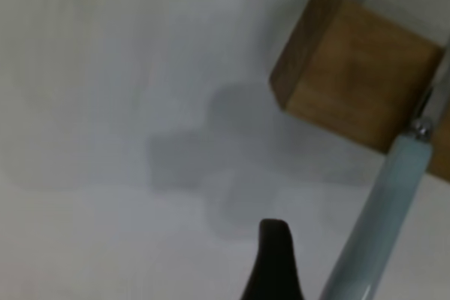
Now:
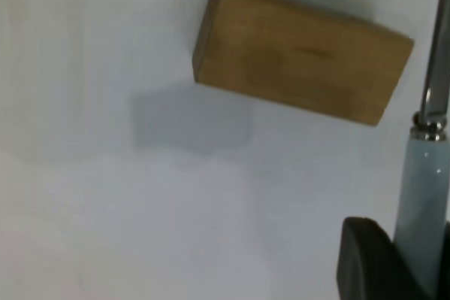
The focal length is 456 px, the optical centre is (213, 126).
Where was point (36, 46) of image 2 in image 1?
[95, 40]
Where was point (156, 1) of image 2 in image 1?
[242, 9]
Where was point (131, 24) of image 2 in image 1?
[207, 31]
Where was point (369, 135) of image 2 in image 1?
out of view
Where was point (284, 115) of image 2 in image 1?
[360, 160]
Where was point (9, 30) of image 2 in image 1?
[68, 17]
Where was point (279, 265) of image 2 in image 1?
out of view
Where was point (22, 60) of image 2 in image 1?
[76, 53]
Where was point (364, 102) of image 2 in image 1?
out of view
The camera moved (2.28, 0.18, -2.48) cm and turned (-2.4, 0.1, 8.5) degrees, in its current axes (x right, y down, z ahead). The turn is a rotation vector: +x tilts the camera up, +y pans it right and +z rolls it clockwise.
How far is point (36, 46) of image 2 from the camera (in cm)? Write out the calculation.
In image 1: (95, 40)
Lens distortion: small
Without the rotation = (95, 40) rotated by (2.4, -0.1, -8.5) degrees = (80, 39)
Disparity in x = 80 - 36 = 44 px
Pixels from centre = 80 - 213 = -133 px
Depth = (focal length * move right - pixels from centre * move ahead) / disparity = (456 * 2.28 - (-133) * (-2.48)) / 44 = (1039.68 - 329.84) / 44 = 709.84 / 44 = 16.1 cm
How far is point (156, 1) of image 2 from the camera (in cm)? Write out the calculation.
In image 1: (242, 9)
Lens distortion: small
Without the rotation = (242, 9) rotated by (2.4, -0.1, -8.5) degrees = (222, -15)
Disparity in x = 222 - 156 = 66 px
Pixels from centre = 222 - 213 = 9 px
Depth = (focal length * move right - pixels from centre * move ahead) / disparity = (456 * 2.28 - 9 * (-2.48)) / 66 = (1039.68 - (-22.32)) / 66 = 1062 / 66 = 16.1 cm
